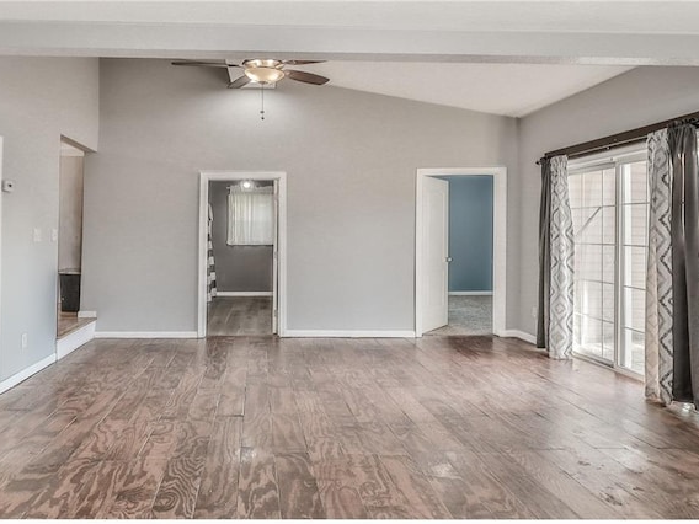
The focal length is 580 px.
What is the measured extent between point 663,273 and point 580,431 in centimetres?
141

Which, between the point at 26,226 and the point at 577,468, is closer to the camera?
the point at 577,468

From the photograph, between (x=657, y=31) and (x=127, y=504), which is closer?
(x=127, y=504)

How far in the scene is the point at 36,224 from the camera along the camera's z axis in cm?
512

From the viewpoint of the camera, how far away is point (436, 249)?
24.5 ft

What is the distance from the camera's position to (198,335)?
6.92 meters

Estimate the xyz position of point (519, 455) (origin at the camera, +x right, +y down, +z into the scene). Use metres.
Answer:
(0.94, 1.07, 3.20)

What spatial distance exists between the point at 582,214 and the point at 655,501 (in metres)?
3.78

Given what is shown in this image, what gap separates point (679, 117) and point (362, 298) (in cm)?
388

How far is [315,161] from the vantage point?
6996 mm

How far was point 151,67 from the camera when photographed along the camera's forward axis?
6.88 m

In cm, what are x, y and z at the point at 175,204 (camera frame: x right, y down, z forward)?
(-208, -68, 692)

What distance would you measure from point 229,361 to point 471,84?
3694mm

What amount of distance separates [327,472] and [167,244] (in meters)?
4.66

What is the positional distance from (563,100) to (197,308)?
15.4 feet

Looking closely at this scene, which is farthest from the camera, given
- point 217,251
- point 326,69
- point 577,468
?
point 217,251

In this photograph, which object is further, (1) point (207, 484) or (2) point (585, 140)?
(2) point (585, 140)

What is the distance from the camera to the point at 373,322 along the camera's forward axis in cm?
707

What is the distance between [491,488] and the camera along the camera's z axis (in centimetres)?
276

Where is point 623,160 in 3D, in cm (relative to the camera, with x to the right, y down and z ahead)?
(244, -90, 519)

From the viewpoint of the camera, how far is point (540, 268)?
6.16 meters

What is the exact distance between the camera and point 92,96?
661 cm

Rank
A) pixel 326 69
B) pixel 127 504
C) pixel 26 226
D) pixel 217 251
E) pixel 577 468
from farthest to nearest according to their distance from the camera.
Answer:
1. pixel 217 251
2. pixel 326 69
3. pixel 26 226
4. pixel 577 468
5. pixel 127 504
